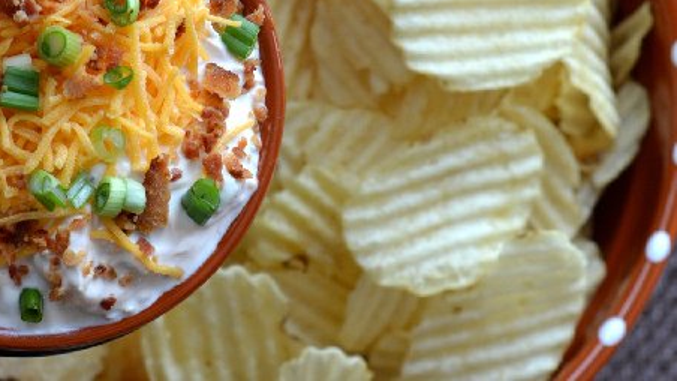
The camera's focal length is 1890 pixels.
Operator: The bacon bit seen at [156, 195] — real length in centimeters?
Robot: 1.8
Operator: How far is the bacon bit seen at [156, 195] from me, looking through this camera in centimeters?
Robot: 43.0
